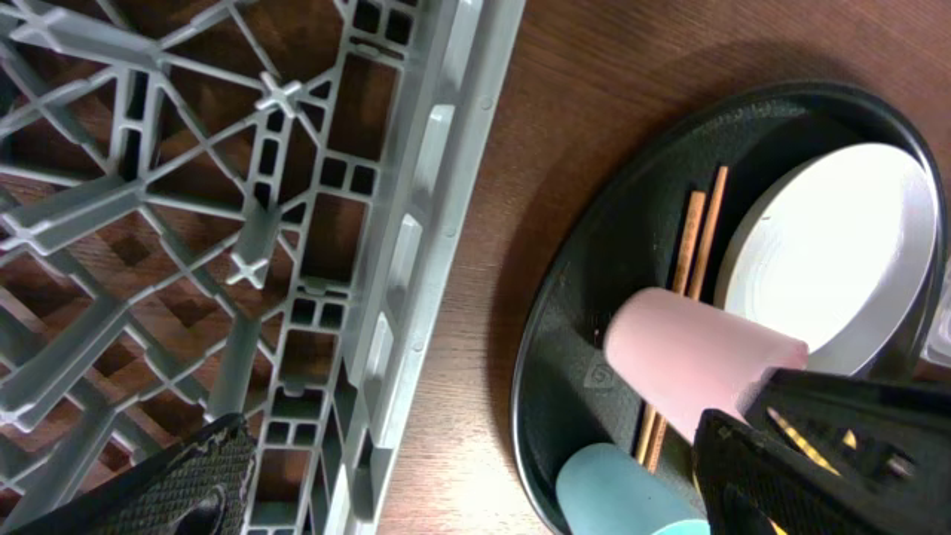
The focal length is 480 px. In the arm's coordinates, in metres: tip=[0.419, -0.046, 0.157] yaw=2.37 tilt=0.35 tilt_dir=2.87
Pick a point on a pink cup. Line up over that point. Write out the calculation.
Pink cup: pixel (691, 355)
Where the gripper would land: (409, 315)
Gap right in the image ~ 0.146 m
Gap up in the image ~ -0.049 m
Image right, in the arm's axes = (cos(yaw), sin(yaw)) = (cos(2.37), sin(2.37)) = (-0.717, 0.697)
Image up, in the arm's axes = (-sin(yaw), cos(yaw)) = (-0.697, -0.717)
Move = gap right * image right + gap up * image up = 0.146 * (-0.717, 0.697) + (-0.049) * (-0.697, -0.717) = (-0.071, 0.137) m
Target = tip + move = (0.419, -0.046) + (-0.071, 0.137) = (0.348, 0.091) m
Distance to move = sqrt((-0.071)**2 + 0.137**2) = 0.154 m
Lined up before the move (within 0.02 m)? 0.154 >= 0.02, so no
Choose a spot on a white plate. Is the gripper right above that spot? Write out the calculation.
White plate: pixel (823, 268)
Where the gripper would land: (409, 315)
Gap right in the image ~ 0.323 m
Gap up in the image ~ -0.037 m, after correcting for the viewing angle (in raw pixels, the point is above the landing spot)
Image right, in the arm's axes = (cos(yaw), sin(yaw)) = (cos(2.37), sin(2.37)) = (-0.717, 0.697)
Image up, in the arm's axes = (-sin(yaw), cos(yaw)) = (-0.697, -0.717)
Move = gap right * image right + gap up * image up = 0.323 * (-0.717, 0.697) + (-0.037) * (-0.697, -0.717) = (-0.206, 0.252) m
Target = tip + move = (0.419, -0.046) + (-0.206, 0.252) = (0.213, 0.206) m
Distance to move = sqrt((-0.206)**2 + 0.252**2) = 0.325 m
Lined up (within 0.02 m)? 0.325 >= 0.02, so no
